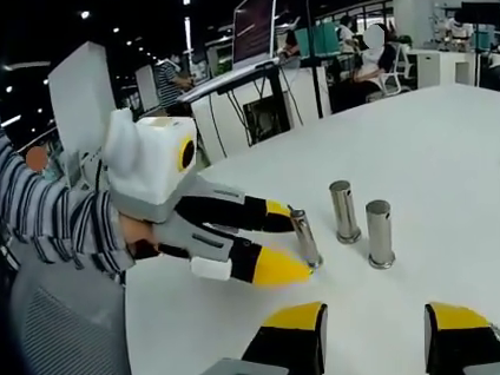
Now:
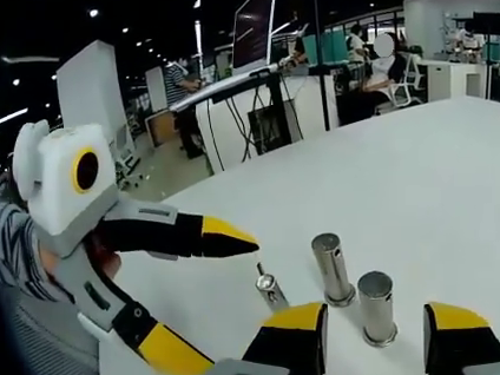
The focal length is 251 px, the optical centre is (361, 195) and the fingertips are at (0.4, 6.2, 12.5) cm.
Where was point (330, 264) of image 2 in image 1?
[343, 204]
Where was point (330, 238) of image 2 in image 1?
[343, 183]
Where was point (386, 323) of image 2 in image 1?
[386, 246]
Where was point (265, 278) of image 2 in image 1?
[298, 211]
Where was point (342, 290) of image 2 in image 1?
[351, 230]
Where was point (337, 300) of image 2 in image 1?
[347, 237]
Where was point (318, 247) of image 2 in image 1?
[334, 189]
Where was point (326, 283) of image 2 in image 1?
[338, 224]
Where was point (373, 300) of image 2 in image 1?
[376, 217]
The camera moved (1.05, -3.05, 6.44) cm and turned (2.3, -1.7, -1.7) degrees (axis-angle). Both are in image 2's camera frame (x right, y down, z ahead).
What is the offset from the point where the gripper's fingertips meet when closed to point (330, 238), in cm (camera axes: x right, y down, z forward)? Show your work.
In image 1: (343, 183)
Lens distortion: small
With the camera's turn undone = (343, 183) rotated by (-2.3, 1.7, 1.7) degrees = (351, 193)
Disparity in y = 193 − 238 = -45 px
Pixels from centre = 193 − 195 = -2 px
Depth = (focal length × move down − pixels from centre × move ahead) / disparity = (251 × (-3.05) − (-2) × 6.44) / (-45) = (-765.55 − (-12.88)) / (-45) = -752.67 / (-45) = 16.7 cm
Right of the camera = (x − centre x) × depth / focal length = (330 − 361) × 16.7 / 251 = -2.1 cm
Down from the camera = (y − centre y) × depth / focal length = (238 − 195) × 16.7 / 251 = 2.9 cm
Offset = (right, down, depth) − fingertips = (-2.1, 2.9, 16.7) − (0.4, 6.2, 12.5) = (-2.5, -3.3, 4.2) cm
Between the fingers? no
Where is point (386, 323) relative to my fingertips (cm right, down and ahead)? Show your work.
In image 1: (386, 246)
Lens distortion: too large to triangulate
Estimated depth ≈ 14.4 cm
Right of the camera ≈ 1.5 cm
Down from the camera ≈ 8.2 cm
Offset = (right, down, depth) − fingertips = (1.5, 8.2, 14.4) − (0.4, 6.2, 12.5) = (1.1, 2.0, 1.9) cm
Between the fingers? no
